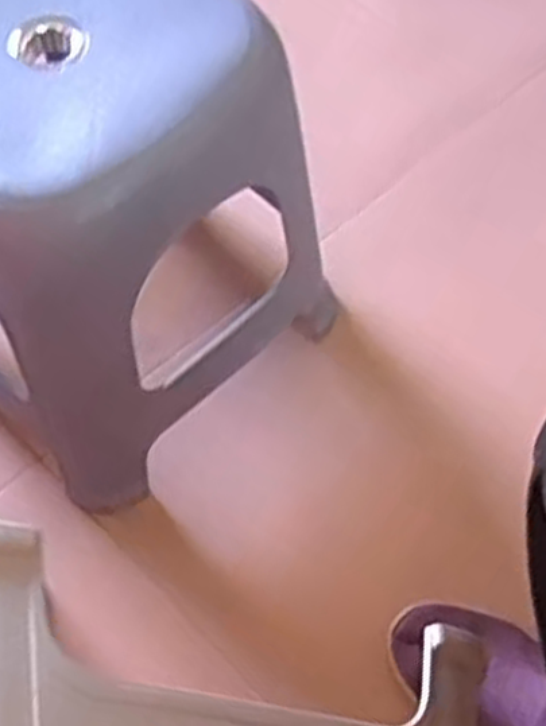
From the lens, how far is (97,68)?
26.47 inches

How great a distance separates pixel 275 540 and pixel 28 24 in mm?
431

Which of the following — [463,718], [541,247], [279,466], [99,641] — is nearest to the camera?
[463,718]

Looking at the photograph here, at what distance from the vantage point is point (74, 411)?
733 mm

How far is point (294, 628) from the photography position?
31.17 inches

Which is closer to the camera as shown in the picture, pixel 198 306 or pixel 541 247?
pixel 198 306

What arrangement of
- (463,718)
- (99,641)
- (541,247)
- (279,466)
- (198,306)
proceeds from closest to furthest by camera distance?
(463,718), (99,641), (279,466), (198,306), (541,247)

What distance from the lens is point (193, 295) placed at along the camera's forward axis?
3.220 ft

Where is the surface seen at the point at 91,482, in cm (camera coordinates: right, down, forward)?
(-14.9, 10.0, 79.2)

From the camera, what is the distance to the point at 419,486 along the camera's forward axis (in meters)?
0.876

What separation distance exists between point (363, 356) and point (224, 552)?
224 millimetres

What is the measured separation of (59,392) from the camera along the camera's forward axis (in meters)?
0.716

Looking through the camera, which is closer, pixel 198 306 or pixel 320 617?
pixel 320 617

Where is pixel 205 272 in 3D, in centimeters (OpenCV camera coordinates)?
(-6.6, -8.3, 98.0)

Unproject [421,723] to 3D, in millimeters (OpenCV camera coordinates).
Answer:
(71, 172, 444)

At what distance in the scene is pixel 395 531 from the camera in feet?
2.814

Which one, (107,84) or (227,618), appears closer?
(107,84)

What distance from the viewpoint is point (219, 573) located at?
0.806 metres

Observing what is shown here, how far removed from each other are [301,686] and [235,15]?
487 millimetres

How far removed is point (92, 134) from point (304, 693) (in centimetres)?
44.0

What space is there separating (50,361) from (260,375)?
242 millimetres

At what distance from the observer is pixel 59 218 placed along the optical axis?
2.028 ft

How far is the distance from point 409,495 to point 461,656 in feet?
1.267
